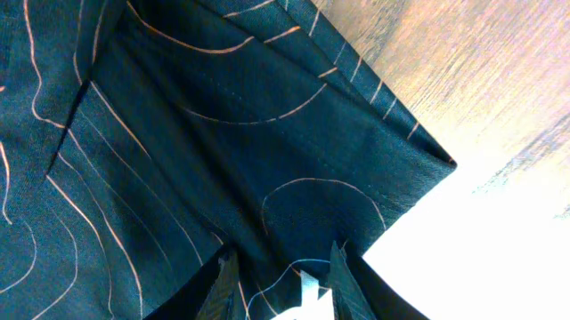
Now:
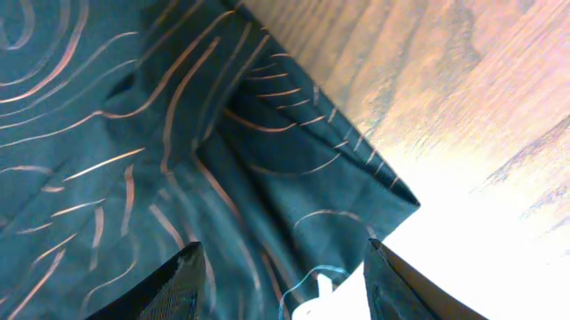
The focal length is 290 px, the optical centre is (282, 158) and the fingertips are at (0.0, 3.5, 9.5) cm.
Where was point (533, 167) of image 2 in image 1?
out of view
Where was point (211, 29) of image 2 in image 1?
out of view
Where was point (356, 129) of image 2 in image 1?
[353, 47]
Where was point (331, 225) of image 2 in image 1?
[318, 198]
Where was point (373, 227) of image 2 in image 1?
[382, 202]
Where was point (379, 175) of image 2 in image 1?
[391, 120]
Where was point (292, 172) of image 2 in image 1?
[252, 121]
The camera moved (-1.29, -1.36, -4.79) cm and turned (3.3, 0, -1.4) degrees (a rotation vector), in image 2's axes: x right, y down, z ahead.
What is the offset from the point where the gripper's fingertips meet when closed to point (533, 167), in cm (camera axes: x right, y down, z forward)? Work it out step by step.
Same point in image 1: out of view, so can't triangulate
Estimated depth ≈ 12.9 cm
Right of the camera = (x − centre x) × depth ÷ focal length = (533 − 282) × 12.9 ÷ 290 = 11.2 cm
Down from the camera = (y − centre y) × depth ÷ focal length = (167 − 158) × 12.9 ÷ 290 = 0.4 cm
Offset = (right, down, depth) − fingertips = (11.2, 0.4, 12.9) − (0.0, 3.5, 9.5) = (11.2, -3.1, 3.4) cm
Is that point where the fingertips would close? no
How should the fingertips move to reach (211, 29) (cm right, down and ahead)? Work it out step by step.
Same point in image 1: out of view, so can't triangulate
Estimated depth ≈ 13.1 cm
Right of the camera = (x − centre x) × depth ÷ focal length = (211 − 282) × 13.1 ÷ 290 = -3.2 cm
Down from the camera = (y − centre y) × depth ÷ focal length = (29 − 158) × 13.1 ÷ 290 = -5.8 cm
Offset = (right, down, depth) − fingertips = (-3.2, -5.8, 13.1) − (0.0, 3.5, 9.5) = (-3.2, -9.3, 3.6) cm
Is that point where the fingertips would close? no
